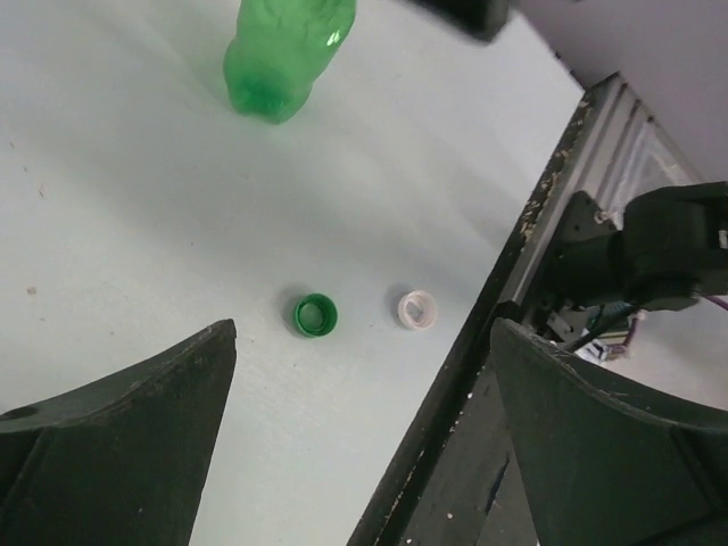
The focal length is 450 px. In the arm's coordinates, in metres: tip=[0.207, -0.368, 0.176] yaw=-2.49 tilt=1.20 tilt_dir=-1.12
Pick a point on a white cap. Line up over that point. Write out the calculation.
White cap: pixel (418, 307)
Spot straight below the gripper: (252, 363)
Gap right in the picture ≈ 0.128 m
Gap up in the picture ≈ 0.048 m
Picture right, in the arm's axes = (cos(yaw), sin(yaw)) = (cos(-2.49), sin(-2.49)) = (-0.795, -0.606)
Picture up, in the arm's axes = (-sin(yaw), cos(yaw)) = (0.606, -0.795)
Move = gap right · picture right + gap up · picture up = 0.128 · (-0.795, -0.606) + 0.048 · (0.606, -0.795) = (-0.073, -0.116) m
New position = tip + move = (0.207, -0.368) + (-0.073, -0.116) = (0.134, -0.484) m
Distance to move = √((-0.073)² + (-0.116)²) = 0.137 m
Already lined up (within 0.02 m)? 0.137 ≥ 0.02, so no
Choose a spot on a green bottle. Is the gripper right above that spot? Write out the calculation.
Green bottle: pixel (287, 40)
Spot straight below the gripper: (252, 363)
Gap right in the picture ≈ -0.015 m (measured parallel to the ground, though from here the point appears right of the landing spot)
Gap up in the picture ≈ 0.167 m
Picture right, in the arm's axes = (cos(yaw), sin(yaw)) = (cos(-2.49), sin(-2.49)) = (-0.795, -0.606)
Picture up, in the arm's axes = (-sin(yaw), cos(yaw)) = (0.606, -0.795)
Move = gap right · picture right + gap up · picture up = -0.015 · (-0.795, -0.606) + 0.167 · (0.606, -0.795) = (0.113, -0.124) m
New position = tip + move = (0.207, -0.368) + (0.113, -0.124) = (0.320, -0.492) m
Distance to move = √(0.113² + (-0.124)²) = 0.168 m
Lined up (within 0.02 m)? 0.168 ≥ 0.02, so no
